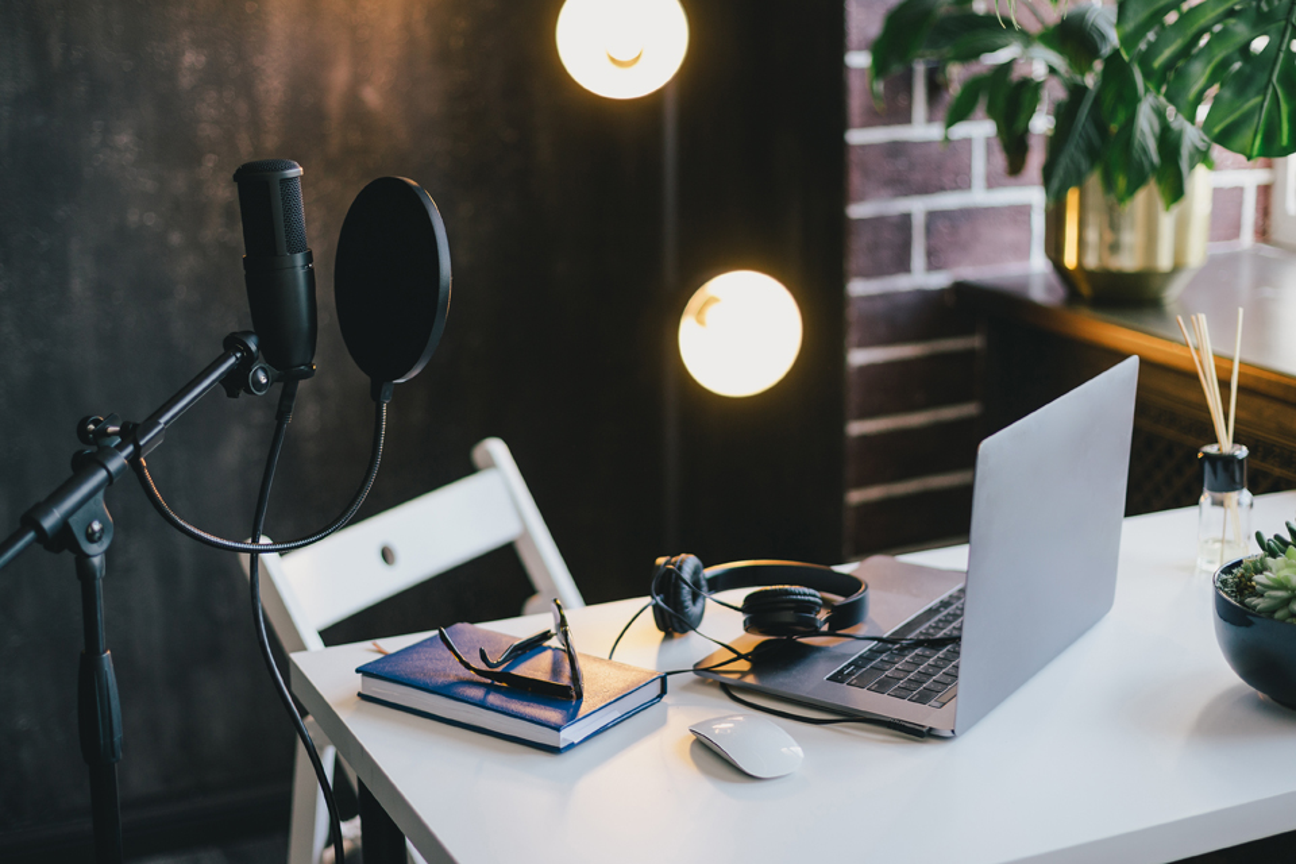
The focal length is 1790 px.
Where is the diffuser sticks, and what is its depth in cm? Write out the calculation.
Position in the image: (1219, 456)
Edges: (1203, 316), (1225, 562)
Apparent size = sqrt((1225 - 1203)^2 + (562 - 316)^2) = 247 px
Real size: about 22.6 cm
Depth = focal length * real size / apparent size = 1790 * 22.6 / 247 = 163.8 cm
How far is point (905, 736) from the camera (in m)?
1.390
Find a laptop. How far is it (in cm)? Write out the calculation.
Position in the image: (999, 587)
Edges: (829, 709), (1137, 377)
Apparent size = sqrt((1137 - 829)^2 + (709 - 377)^2) = 453 px
Real size: about 36.6 cm
Depth = focal length * real size / apparent size = 1790 * 36.6 / 453 = 144.6 cm
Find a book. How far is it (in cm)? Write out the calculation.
Position in the image: (506, 705)
Edges: (355, 670), (660, 699)
Apparent size = sqrt((660 - 355)^2 + (699 - 670)^2) = 306 px
Real size: about 24.5 cm
Depth = focal length * real size / apparent size = 1790 * 24.5 / 306 = 143.3 cm
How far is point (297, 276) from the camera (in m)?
1.319
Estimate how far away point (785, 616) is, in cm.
150.7
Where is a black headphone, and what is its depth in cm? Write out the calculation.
Position in the image: (760, 606)
Edges: (650, 590), (866, 601)
Apparent size = sqrt((866 - 650)^2 + (601 - 590)^2) = 216 px
Real size: about 19.0 cm
Depth = focal length * real size / apparent size = 1790 * 19.0 / 216 = 157.5 cm
